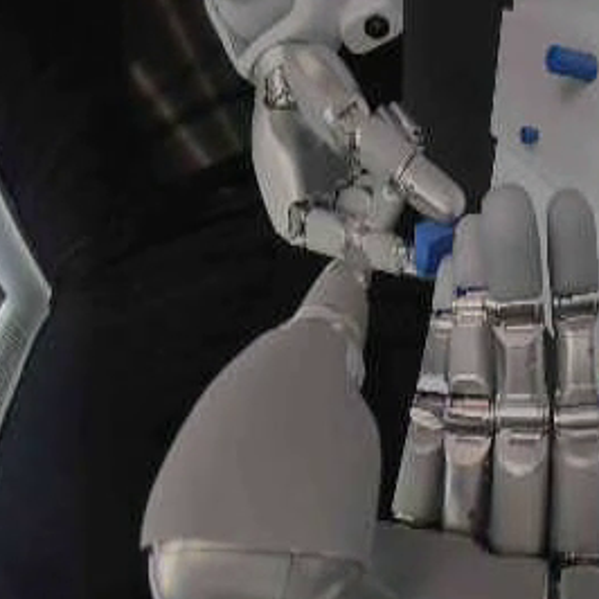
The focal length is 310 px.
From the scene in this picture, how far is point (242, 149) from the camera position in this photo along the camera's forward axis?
1.22 meters

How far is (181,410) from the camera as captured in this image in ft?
2.52

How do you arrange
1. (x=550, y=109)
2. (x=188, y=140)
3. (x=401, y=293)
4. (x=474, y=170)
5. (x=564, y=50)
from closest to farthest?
(x=564, y=50)
(x=550, y=109)
(x=474, y=170)
(x=401, y=293)
(x=188, y=140)

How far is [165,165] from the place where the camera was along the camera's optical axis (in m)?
1.24

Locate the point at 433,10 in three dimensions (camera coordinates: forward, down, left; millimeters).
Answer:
(350, -346, -165)

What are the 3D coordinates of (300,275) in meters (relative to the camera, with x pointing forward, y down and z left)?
(0.976, -0.060, -0.003)

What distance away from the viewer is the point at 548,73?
162mm

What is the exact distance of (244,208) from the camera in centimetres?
131.9

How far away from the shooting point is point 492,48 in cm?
24.5

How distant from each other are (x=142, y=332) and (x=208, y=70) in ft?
2.53

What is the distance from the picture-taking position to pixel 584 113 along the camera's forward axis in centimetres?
13.5

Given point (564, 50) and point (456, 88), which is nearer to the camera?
point (564, 50)

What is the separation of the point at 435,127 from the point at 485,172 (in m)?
0.15

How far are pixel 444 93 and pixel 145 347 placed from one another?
0.98 metres

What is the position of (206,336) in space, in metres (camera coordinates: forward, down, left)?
(0.913, 0.082, 0.281)

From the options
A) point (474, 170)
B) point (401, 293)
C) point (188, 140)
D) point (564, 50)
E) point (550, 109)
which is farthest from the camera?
point (188, 140)

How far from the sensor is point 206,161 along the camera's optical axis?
124.0 centimetres

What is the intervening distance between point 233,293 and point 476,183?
79.7 cm

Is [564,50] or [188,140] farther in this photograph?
[188,140]

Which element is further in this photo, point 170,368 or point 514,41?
point 170,368

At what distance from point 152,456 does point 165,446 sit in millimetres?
42

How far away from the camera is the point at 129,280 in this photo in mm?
1235

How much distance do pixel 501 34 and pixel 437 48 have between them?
18.5cm
